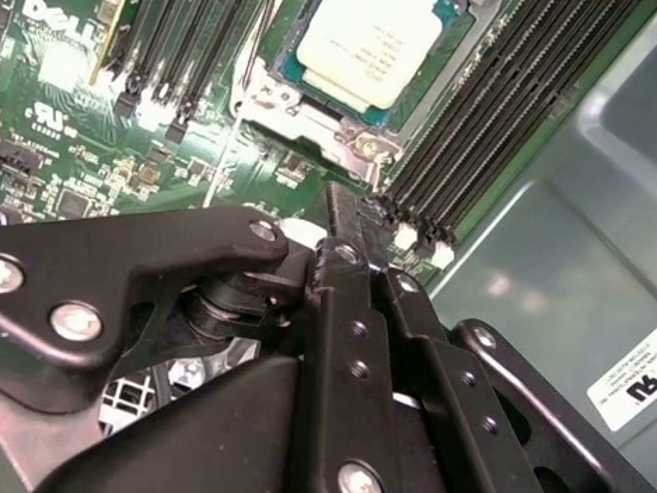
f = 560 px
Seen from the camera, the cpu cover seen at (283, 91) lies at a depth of 21.3 cm.
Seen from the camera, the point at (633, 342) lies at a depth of 16.7 cm.
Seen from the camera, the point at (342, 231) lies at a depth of 13.8 cm.
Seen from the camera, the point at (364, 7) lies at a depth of 19.6 cm.
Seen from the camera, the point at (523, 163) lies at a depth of 24.1 cm.
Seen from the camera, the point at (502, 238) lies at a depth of 24.3 cm.
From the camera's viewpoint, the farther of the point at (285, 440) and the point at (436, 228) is the point at (436, 228).
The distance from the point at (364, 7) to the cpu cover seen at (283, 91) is 4.3 cm.
